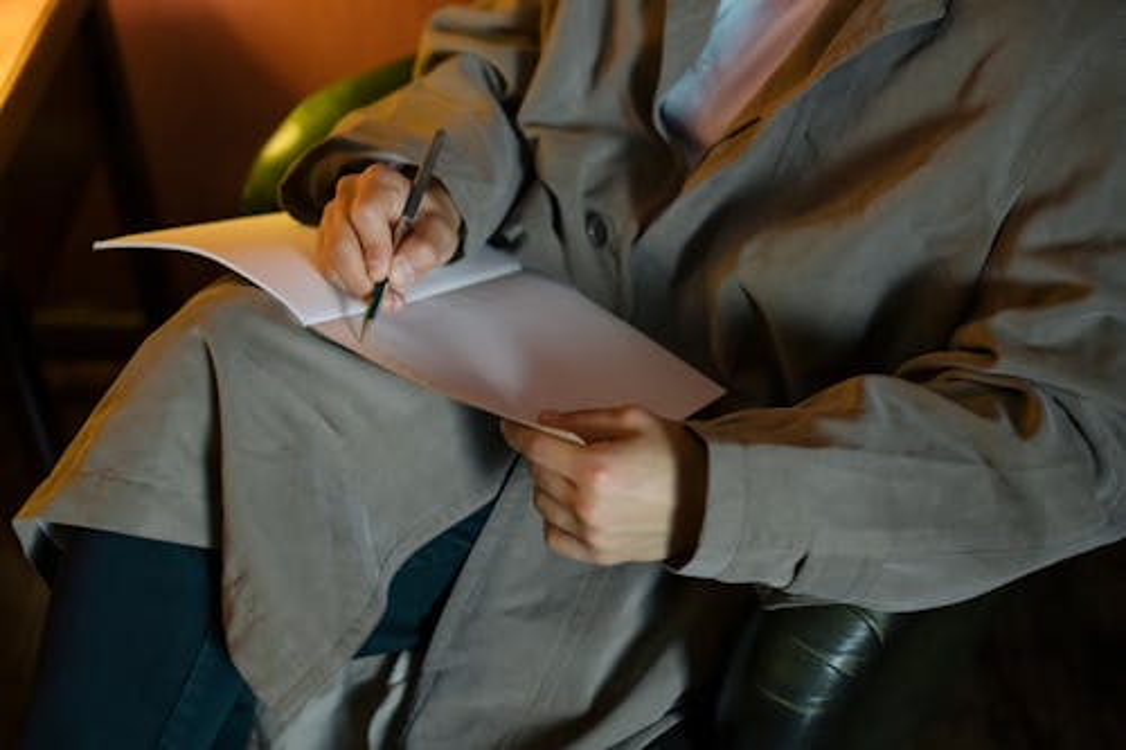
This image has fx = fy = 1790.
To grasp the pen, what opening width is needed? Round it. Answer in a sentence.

The width of the pen is 1 cm.

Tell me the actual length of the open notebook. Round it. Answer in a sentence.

The estimated length of the open notebook is 38 cm.

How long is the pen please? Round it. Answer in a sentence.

In real life, the pen is about 14 cm long.

